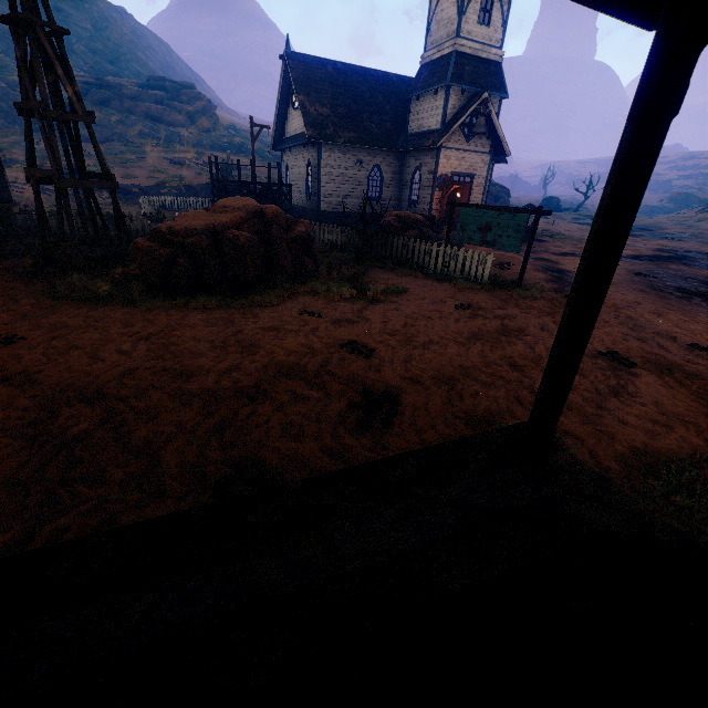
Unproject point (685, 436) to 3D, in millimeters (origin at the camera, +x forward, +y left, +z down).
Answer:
(4414, -4131, 1028)

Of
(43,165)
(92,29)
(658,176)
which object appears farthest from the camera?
(658,176)

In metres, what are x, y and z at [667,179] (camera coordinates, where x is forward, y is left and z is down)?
(73.75, -65.34, -36.30)

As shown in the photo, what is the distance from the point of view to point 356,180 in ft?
77.2

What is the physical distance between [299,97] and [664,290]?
21856mm

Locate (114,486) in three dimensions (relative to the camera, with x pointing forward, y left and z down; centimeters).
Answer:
(315, 213, 118)

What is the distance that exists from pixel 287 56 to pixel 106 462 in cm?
2819

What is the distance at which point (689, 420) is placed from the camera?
4723 mm

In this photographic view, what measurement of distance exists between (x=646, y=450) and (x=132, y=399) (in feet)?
20.1

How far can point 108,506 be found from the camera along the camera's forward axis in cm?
296

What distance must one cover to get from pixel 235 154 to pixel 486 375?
5554 cm

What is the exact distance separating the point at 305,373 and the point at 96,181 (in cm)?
843

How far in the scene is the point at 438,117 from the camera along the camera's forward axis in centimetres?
2053

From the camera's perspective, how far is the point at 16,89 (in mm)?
40188

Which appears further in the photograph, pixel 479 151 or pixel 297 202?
pixel 297 202

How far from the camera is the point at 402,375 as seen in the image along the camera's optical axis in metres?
5.40

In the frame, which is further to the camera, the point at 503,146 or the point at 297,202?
the point at 297,202

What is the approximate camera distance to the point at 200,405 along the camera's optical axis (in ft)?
14.2

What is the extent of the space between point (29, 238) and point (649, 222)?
6111 centimetres

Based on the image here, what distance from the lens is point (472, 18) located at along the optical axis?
1895cm

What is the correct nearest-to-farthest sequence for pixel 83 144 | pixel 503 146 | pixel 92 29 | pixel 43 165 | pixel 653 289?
1. pixel 653 289
2. pixel 503 146
3. pixel 43 165
4. pixel 83 144
5. pixel 92 29

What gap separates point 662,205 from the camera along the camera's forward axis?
6494 centimetres

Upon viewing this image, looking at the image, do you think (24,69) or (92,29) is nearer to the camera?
(24,69)
